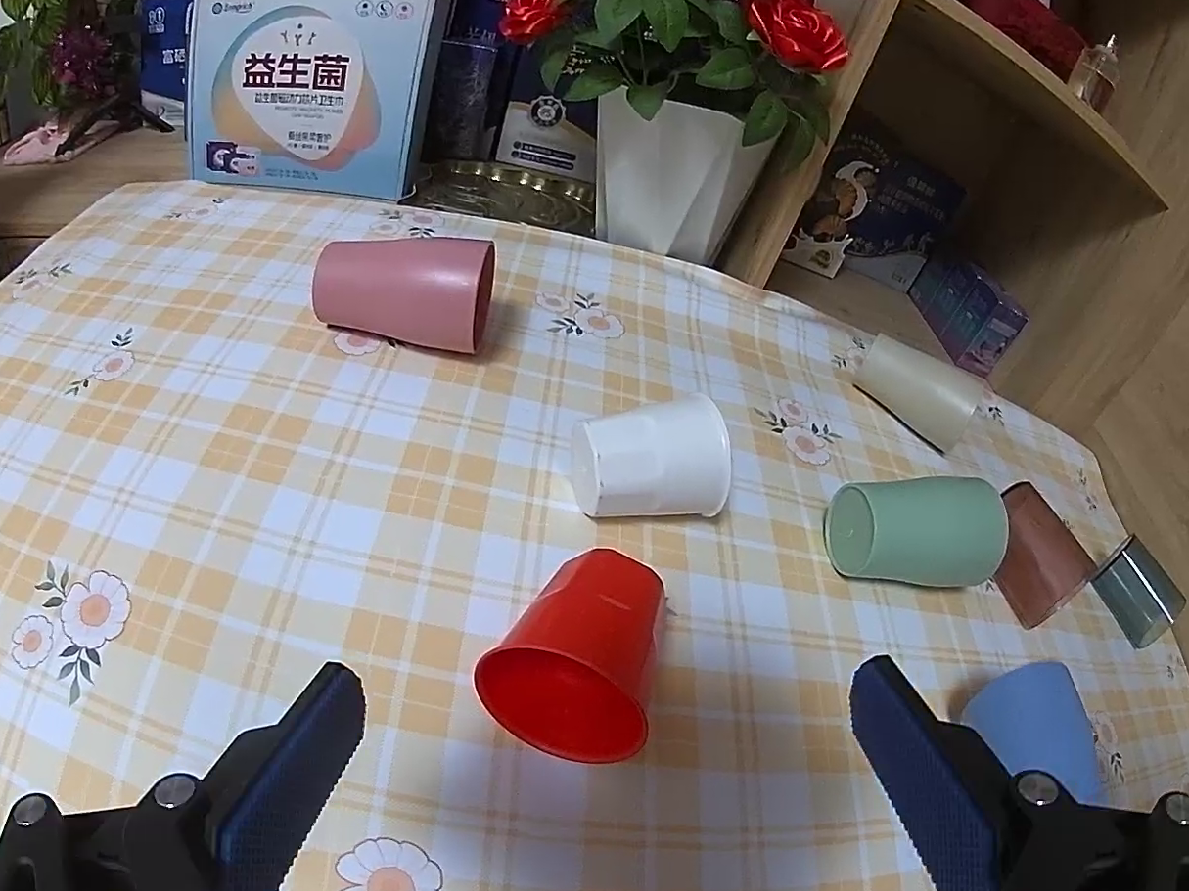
Report the point-to-point distance between the pink cup near (425, 292) and the red cup near (567, 681).
a. 22.2 cm
b. 10.6 cm
a
Report the point-to-point distance between the white cup near (654, 461) and the green cup near (931, 531).
a. 16.6 cm
b. 30.2 cm
a
How wide does the red cup near (567, 681) measure?
a. 8.4 cm
b. 3.6 cm
c. 2.3 cm
d. 5.5 cm
d
Is the pink cup near (425, 292) or is the red cup near (567, 681) the farther one from the camera?
a. the pink cup
b. the red cup
a
